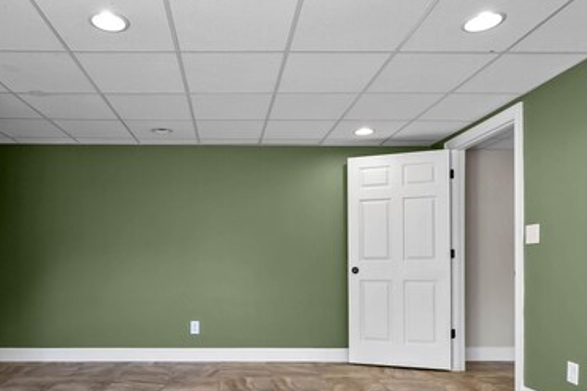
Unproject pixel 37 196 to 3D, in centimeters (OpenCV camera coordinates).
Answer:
(-278, 0, 455)

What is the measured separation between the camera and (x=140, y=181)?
4.76 metres

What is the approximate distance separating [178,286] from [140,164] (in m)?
1.40

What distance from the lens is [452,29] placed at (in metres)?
2.67

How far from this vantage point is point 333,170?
510cm

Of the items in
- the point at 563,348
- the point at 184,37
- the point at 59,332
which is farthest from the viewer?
the point at 59,332

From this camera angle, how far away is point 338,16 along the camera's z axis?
2452 mm

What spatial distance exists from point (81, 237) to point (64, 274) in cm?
44

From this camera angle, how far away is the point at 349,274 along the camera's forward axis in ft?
15.7

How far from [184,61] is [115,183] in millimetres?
2356

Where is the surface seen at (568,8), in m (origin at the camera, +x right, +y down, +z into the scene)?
(1.32, -0.89, 2.56)

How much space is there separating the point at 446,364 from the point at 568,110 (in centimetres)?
246

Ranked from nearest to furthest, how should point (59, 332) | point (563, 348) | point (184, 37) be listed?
point (184, 37) → point (563, 348) → point (59, 332)

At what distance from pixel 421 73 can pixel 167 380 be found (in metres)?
3.18

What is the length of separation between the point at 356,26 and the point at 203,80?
111 cm

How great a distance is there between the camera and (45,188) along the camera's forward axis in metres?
4.57

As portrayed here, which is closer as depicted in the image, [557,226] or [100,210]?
[557,226]

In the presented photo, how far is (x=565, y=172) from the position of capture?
3300 millimetres

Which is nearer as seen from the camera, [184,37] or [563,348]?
[184,37]

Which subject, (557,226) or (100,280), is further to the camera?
(100,280)

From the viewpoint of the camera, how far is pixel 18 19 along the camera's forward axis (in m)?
2.27

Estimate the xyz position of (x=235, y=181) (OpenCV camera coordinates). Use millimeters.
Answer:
(-657, -131, 4919)

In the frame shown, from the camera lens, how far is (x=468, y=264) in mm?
5063
